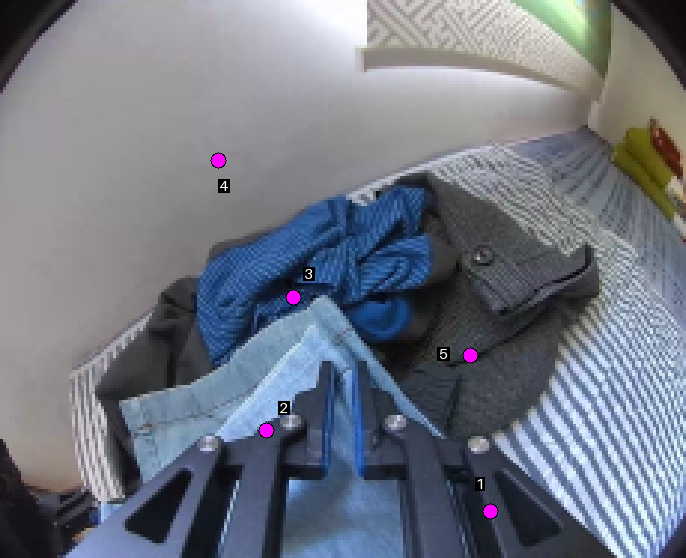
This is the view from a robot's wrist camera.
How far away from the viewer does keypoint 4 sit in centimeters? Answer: Approximately 25.7 cm.
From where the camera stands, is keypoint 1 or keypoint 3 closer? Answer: Keypoint 1.
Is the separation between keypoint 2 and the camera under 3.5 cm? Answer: No.
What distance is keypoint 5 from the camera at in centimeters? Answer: Approximately 18.1 cm.
